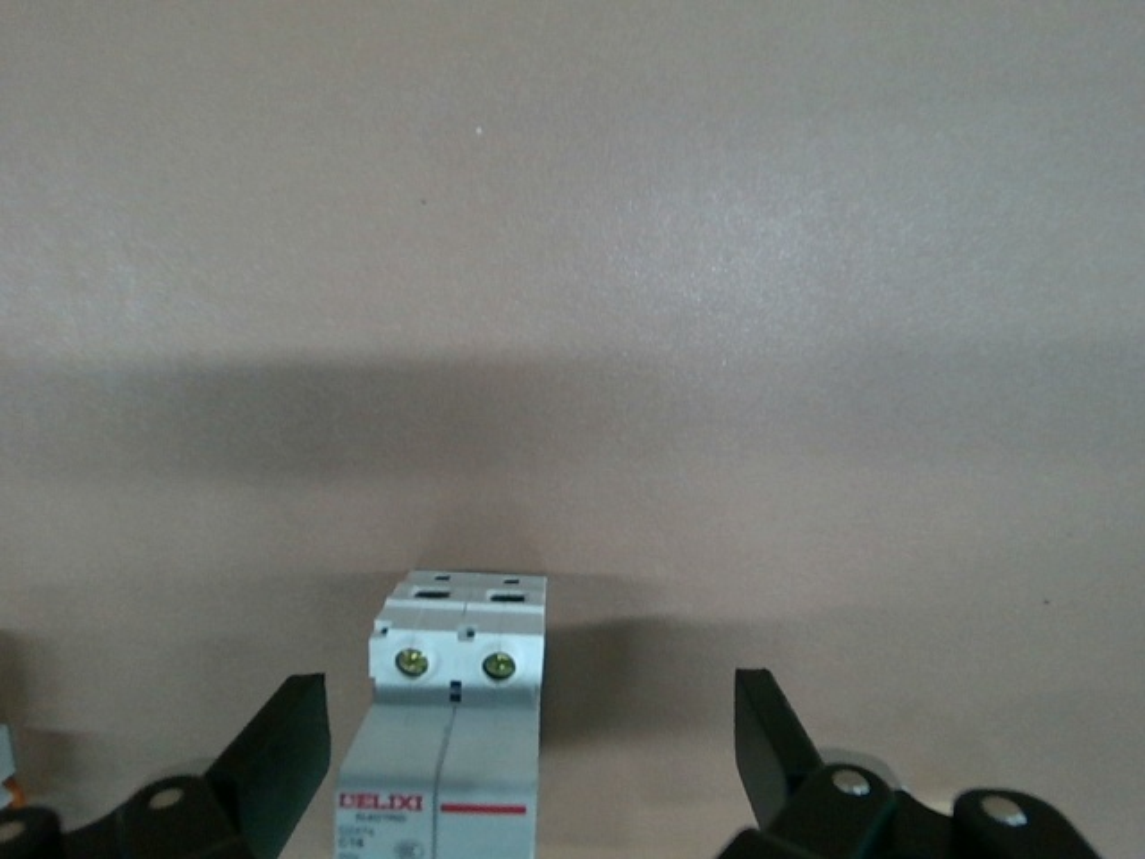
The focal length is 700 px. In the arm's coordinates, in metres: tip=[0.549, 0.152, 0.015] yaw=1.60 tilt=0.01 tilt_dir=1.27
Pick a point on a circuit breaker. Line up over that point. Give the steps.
Circuit breaker: pixel (455, 716)
Where the gripper would land: (530, 684)
Offset right in the picture ~ -0.014 m
Offset up in the picture ~ 0.005 m (measured in the arm's xy plane; from this camera angle, the point appears below the landing spot)
Picture right, in the arm's axes = (cos(yaw), sin(yaw)) = (cos(1.60), sin(1.60)) = (-0.029, 1.000)
Picture up, in the arm's axes = (-sin(yaw), cos(yaw)) = (-1.000, -0.029)
Move = offset right * picture right + offset up * picture up = -0.014 * (-0.029, 1.000) + 0.005 * (-1.000, -0.029) = (-0.005, -0.014) m
Target = tip + move = (0.549, 0.152) + (-0.005, -0.014) = (0.544, 0.138) m
Length of the move = sqrt((-0.005)**2 + (-0.014)**2) = 0.015 m
Lined up already (within 0.02 m)? 0.015 < 0.02, so yes
